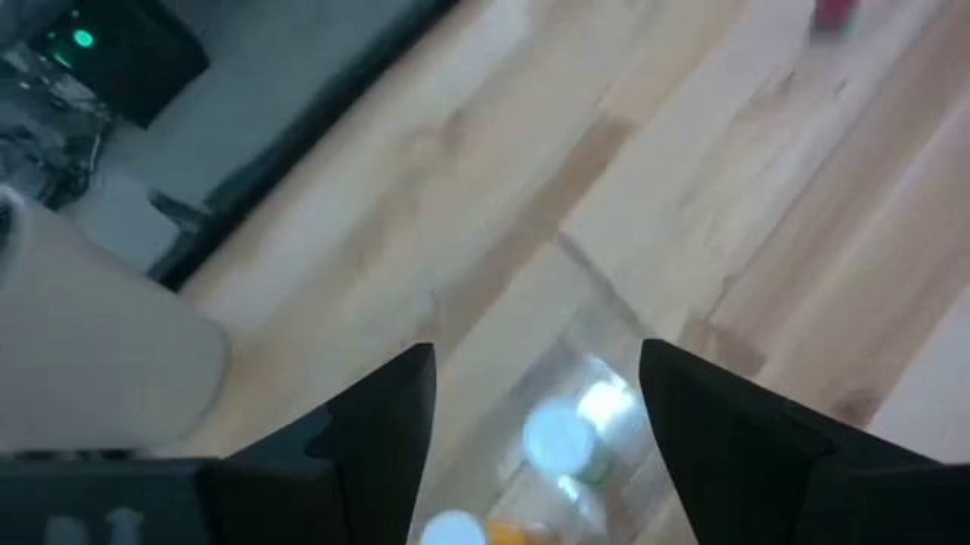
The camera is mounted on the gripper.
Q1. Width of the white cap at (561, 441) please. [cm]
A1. The white cap at (561, 441): about 2.7 centimeters.

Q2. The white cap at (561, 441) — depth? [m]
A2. 0.176 meters, roughly.

